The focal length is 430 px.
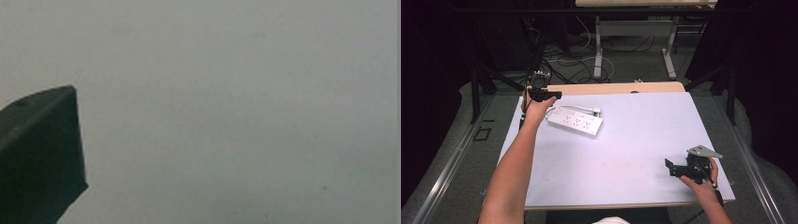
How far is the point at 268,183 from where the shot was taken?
0.139m

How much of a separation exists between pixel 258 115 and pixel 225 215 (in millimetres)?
38

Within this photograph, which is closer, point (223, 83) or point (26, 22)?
point (223, 83)

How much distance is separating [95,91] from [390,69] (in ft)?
0.373

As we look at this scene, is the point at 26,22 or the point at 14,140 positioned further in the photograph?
the point at 26,22

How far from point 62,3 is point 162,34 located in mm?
54

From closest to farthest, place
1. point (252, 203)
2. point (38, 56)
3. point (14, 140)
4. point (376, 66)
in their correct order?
1. point (14, 140)
2. point (252, 203)
3. point (376, 66)
4. point (38, 56)

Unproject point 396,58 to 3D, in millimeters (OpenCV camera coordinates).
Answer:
(77, -21, 158)

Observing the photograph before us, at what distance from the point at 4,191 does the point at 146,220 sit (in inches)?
2.87

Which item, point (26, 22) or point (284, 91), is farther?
point (26, 22)

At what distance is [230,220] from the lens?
13.5cm

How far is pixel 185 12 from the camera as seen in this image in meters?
0.187

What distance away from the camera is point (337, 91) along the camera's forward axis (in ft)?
0.505

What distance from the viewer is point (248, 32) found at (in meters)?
0.176

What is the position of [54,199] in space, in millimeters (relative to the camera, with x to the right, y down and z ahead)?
(-26, 16, 85)

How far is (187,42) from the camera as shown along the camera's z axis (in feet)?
0.583

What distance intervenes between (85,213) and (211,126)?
4.9 centimetres

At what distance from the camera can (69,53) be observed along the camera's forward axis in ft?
0.601

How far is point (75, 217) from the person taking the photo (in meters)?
0.143

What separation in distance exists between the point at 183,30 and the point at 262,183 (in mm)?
76

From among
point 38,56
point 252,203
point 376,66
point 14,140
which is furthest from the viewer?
point 38,56

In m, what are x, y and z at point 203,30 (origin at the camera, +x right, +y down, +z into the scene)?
(0.002, -0.035, 0.180)

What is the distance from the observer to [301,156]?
142mm
